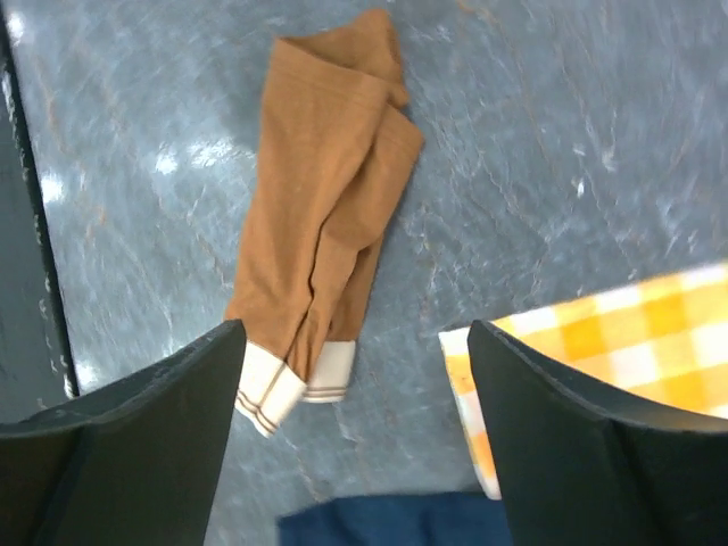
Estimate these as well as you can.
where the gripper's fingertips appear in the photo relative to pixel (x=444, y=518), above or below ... above
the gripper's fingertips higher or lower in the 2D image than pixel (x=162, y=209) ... lower
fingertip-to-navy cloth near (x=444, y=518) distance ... 20cm
